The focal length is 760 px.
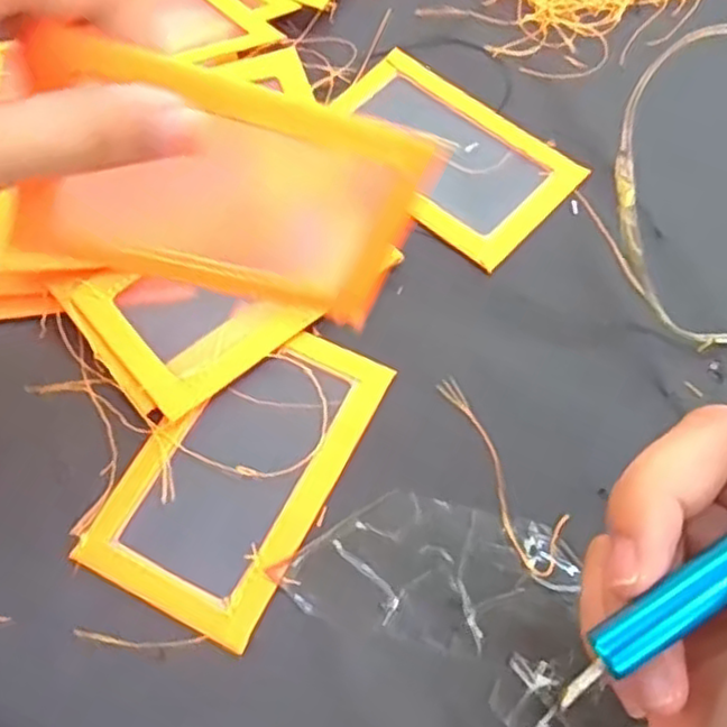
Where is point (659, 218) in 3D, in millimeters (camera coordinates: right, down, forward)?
(117, -57, 301)

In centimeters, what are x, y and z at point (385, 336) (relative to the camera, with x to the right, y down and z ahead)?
(0.8, -1.0, 27.5)

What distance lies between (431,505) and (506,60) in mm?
204

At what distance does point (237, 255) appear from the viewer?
22.2cm

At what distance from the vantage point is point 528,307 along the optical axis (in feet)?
0.915

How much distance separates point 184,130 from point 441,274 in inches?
5.00

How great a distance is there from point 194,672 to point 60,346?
4.90 inches

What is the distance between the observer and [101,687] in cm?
22.5

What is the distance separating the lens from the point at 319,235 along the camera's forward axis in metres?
0.222

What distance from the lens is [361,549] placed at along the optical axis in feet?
0.791

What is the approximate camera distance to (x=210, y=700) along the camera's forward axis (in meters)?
0.223

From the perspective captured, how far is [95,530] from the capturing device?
24.5 cm

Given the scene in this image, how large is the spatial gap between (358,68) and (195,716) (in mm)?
264

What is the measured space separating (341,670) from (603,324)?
5.77 inches

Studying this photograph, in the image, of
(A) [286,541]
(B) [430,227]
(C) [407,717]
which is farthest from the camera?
(B) [430,227]

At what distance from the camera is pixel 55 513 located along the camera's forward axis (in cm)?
24.6

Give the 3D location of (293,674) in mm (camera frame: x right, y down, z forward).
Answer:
(-21, 93, 227)

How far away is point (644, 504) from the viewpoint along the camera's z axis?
0.517 ft

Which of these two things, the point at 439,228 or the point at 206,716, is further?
the point at 439,228

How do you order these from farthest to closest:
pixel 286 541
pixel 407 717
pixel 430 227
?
pixel 430 227 → pixel 286 541 → pixel 407 717

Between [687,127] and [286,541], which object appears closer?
[286,541]

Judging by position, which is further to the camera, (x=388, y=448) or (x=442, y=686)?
(x=388, y=448)

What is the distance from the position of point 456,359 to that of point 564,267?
56mm
